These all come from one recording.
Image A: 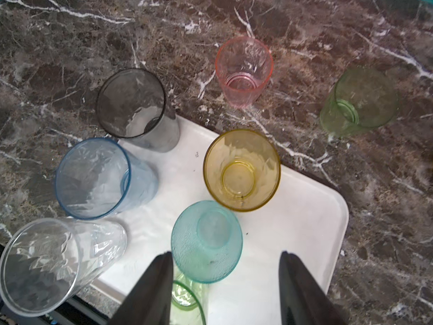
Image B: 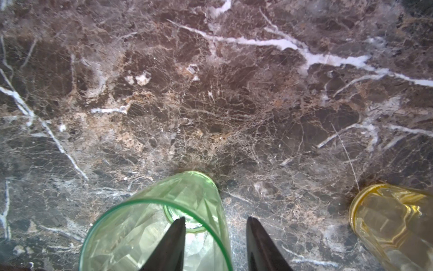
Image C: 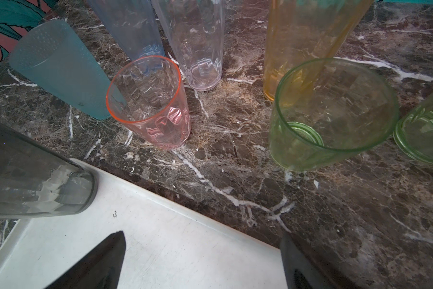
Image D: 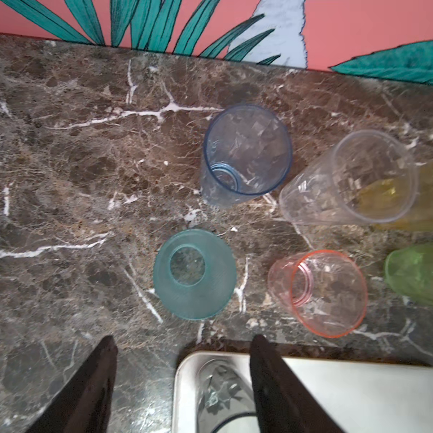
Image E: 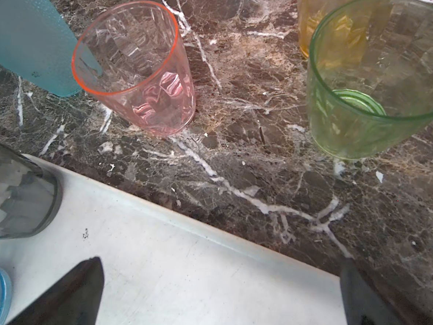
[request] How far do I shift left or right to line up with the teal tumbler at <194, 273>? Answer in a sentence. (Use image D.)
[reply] Measured left/right from the fingertips, the teal tumbler at <194, 273> sits 1.5 centimetres right.
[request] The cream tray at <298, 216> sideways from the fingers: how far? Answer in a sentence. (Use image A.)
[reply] For the fingers to line up with the cream tray at <298, 216>, the hand should shift 12.0 centimetres right.
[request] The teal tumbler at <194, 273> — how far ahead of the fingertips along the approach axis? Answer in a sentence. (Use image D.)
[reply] Along where the gripper points, the separation between its tips and the teal tumbler at <194, 273> is 12.1 centimetres.
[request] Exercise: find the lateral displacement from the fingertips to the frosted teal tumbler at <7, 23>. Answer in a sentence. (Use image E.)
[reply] Laterally, the frosted teal tumbler at <7, 23> lies away from the gripper tips by 17.4 centimetres left.
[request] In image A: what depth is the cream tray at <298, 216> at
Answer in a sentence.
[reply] The z-distance from the camera to the cream tray at <298, 216> is 37.2 centimetres.
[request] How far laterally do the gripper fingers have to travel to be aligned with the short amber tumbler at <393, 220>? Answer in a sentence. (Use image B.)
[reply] Taken left-right from the claw, the short amber tumbler at <393, 220> is located 13.8 centimetres right.
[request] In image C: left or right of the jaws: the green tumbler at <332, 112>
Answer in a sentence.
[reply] Relative to the gripper, the green tumbler at <332, 112> is on the right.
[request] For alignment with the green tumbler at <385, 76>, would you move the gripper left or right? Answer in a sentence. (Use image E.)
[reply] To bring the tool in line with the green tumbler at <385, 76>, nudge it right.
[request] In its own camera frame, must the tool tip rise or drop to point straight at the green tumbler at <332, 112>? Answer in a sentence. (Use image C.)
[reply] To aim directly at the green tumbler at <332, 112>, the end effector must shift, in its own camera frame, up.
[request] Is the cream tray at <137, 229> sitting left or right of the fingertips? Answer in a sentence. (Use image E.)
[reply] To line up with the cream tray at <137, 229>, the gripper must shift left.
